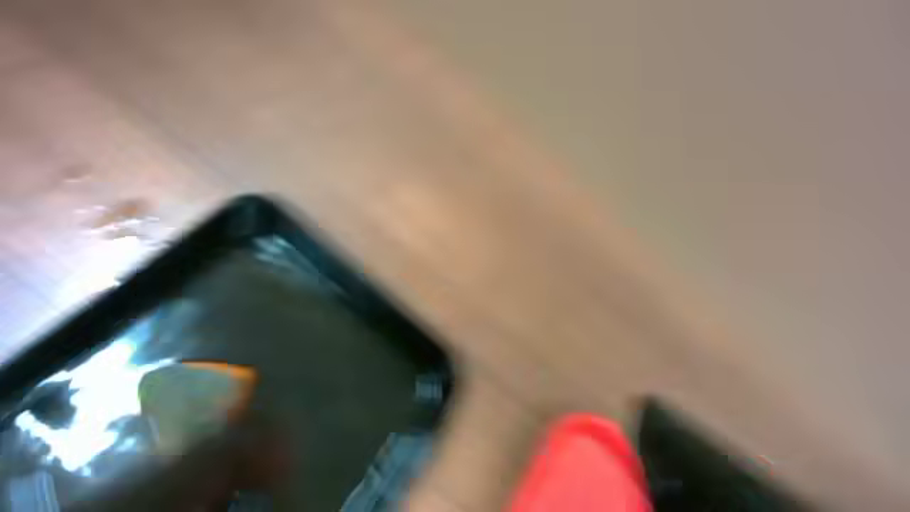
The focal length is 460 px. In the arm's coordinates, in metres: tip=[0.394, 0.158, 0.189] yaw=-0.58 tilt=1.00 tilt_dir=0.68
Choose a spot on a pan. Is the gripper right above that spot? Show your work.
Pan: at (270, 342)
Spot straight below the gripper: (296, 464)
Offset right in the image ~ -0.026 m
Offset up in the image ~ 0.068 m
Image right, in the arm's axes = (cos(yaw), sin(yaw)) = (cos(-0.58), sin(-0.58)) = (0.836, -0.548)
Image up, in the arm's axes = (-sin(yaw), cos(yaw)) = (0.548, 0.836)
Move = offset right * image right + offset up * image up = -0.026 * (0.836, -0.548) + 0.068 * (0.548, 0.836) = (0.016, 0.071) m
New position = tip + move = (0.394, 0.158) + (0.016, 0.071) = (0.410, 0.229) m
Distance to move = sqrt(0.016**2 + 0.071**2) = 0.073 m
Lined up (within 0.02 m)? 0.073 >= 0.02, so no
